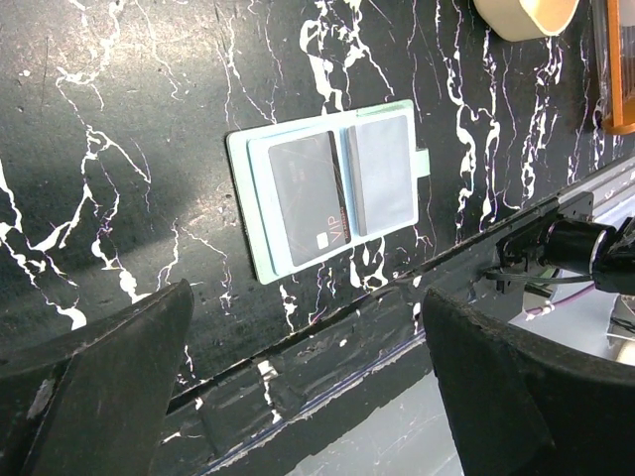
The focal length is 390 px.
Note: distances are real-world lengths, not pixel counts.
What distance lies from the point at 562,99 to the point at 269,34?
0.367 metres

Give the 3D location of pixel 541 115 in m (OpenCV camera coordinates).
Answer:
(0.251, -0.136, 0.418)

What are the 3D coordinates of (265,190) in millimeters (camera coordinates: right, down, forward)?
(-29, -32, 253)

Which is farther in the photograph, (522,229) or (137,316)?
(522,229)

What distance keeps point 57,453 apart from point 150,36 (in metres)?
0.204

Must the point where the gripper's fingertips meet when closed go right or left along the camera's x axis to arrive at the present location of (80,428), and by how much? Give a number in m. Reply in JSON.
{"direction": "left", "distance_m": 0.045}

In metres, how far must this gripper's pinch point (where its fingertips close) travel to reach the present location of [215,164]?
0.126

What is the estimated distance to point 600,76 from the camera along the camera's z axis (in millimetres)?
465

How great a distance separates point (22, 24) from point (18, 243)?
104 mm

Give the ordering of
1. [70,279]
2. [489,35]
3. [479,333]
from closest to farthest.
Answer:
1. [479,333]
2. [70,279]
3. [489,35]

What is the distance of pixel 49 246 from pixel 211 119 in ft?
0.372

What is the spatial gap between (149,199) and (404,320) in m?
0.259

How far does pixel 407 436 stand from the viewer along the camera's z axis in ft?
1.395

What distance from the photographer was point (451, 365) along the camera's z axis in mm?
116

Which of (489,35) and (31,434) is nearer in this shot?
(31,434)

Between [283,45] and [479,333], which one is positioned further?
[283,45]

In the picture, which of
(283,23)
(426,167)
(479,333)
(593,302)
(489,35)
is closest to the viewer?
(479,333)

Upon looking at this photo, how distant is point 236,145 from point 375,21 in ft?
0.460

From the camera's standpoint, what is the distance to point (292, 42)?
0.249 meters

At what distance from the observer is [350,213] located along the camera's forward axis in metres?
0.294

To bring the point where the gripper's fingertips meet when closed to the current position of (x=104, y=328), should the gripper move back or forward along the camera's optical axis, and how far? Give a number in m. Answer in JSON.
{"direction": "back", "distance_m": 0.053}

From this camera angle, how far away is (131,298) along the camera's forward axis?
0.762 ft

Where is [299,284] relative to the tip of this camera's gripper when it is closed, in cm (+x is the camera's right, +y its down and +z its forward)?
(-0.7, 1.4, 14.7)

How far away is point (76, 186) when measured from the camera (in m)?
0.204

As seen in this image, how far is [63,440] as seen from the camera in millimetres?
73

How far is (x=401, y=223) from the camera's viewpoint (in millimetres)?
320

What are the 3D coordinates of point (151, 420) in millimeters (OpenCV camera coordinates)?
(-46, 52, 112)
